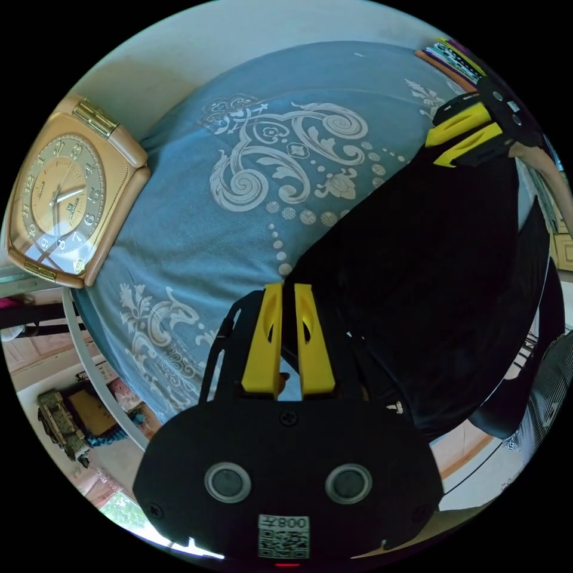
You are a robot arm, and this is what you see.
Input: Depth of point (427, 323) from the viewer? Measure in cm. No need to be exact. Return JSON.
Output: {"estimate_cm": 27}
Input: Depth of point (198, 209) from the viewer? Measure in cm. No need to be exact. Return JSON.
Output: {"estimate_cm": 30}
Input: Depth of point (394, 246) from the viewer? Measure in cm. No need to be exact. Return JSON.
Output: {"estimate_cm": 26}
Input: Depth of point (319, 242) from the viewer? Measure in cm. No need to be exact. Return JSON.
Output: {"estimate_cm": 27}
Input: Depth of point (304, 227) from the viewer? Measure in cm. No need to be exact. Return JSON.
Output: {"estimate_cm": 29}
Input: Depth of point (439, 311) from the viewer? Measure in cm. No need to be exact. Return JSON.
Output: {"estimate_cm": 26}
